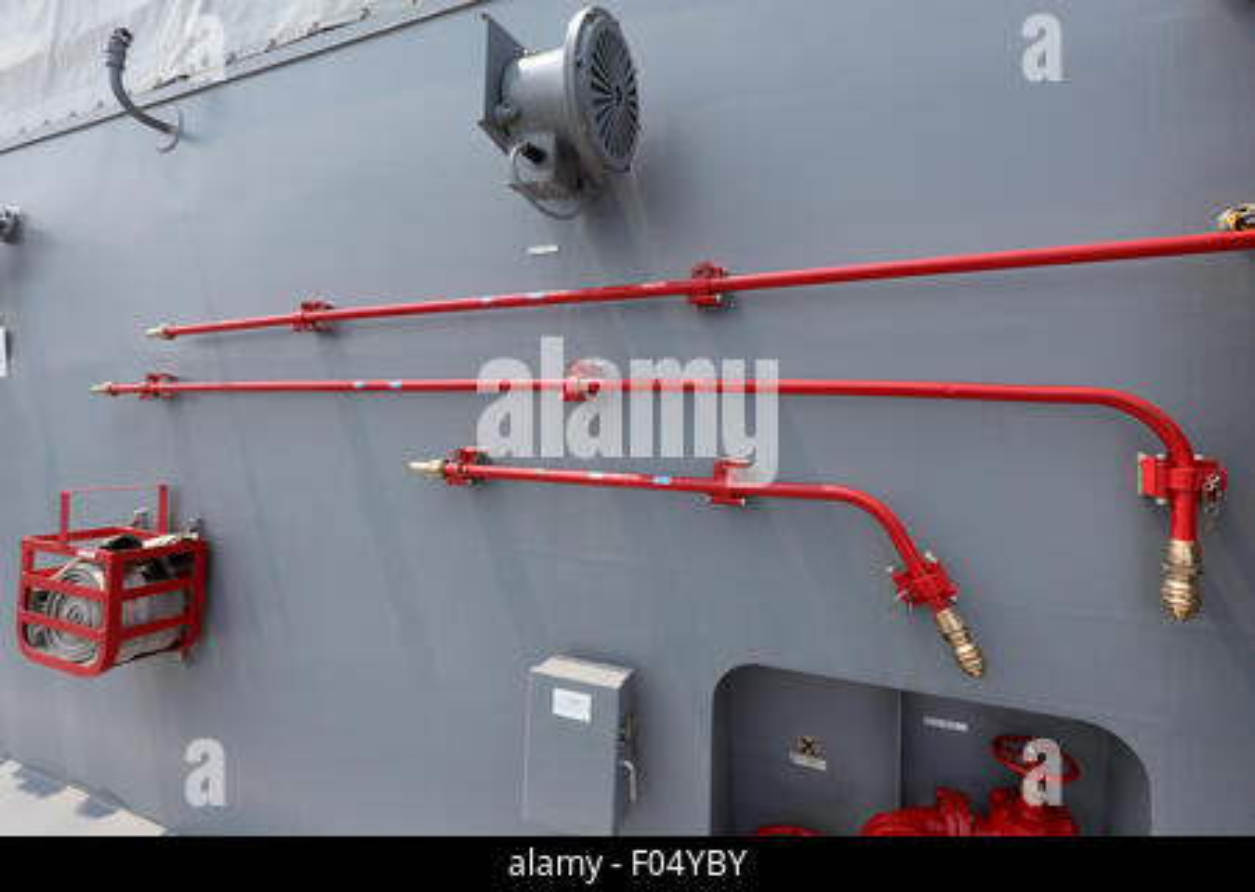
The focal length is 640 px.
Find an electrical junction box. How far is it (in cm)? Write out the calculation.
Position in the image: (578, 745)
Edge pixels: (578, 832), (581, 662)
Apparent span = sqrt((581 - 578)**2 + (832 - 662)**2) = 170 px
True span ~ 42.7 cm
Depth = focal length * true span / apparent span = 640 * 42.7 / 170 = 160.8 cm
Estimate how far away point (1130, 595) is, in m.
1.31
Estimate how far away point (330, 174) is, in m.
2.06
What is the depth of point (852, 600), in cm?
149.1
